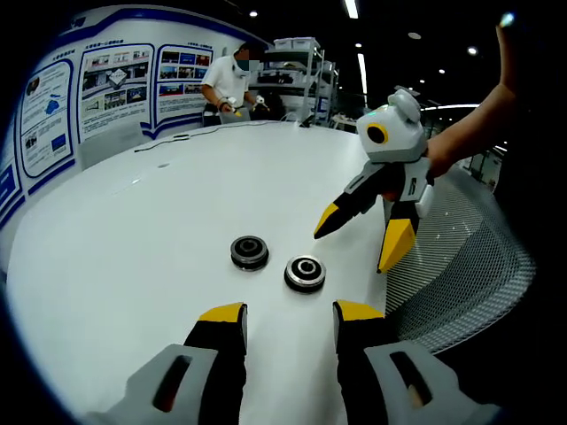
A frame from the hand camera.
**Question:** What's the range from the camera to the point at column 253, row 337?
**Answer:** 139 millimeters

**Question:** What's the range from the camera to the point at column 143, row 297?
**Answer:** 146 millimeters

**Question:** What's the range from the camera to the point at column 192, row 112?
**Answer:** 2109 millimeters

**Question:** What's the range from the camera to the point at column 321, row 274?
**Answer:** 185 millimeters

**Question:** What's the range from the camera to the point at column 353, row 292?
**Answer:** 188 millimeters

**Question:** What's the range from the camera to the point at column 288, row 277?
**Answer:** 184 millimeters

